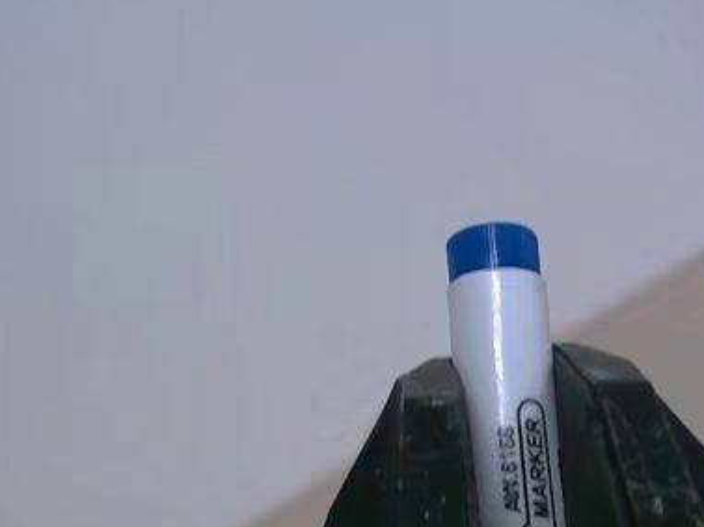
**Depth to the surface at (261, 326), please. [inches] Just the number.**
21.0

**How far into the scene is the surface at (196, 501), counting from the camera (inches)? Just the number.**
21.5

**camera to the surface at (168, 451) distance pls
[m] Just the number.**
0.530

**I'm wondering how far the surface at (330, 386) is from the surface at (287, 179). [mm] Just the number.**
160

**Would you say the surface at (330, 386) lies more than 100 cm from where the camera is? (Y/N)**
N

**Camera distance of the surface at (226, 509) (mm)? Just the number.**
557

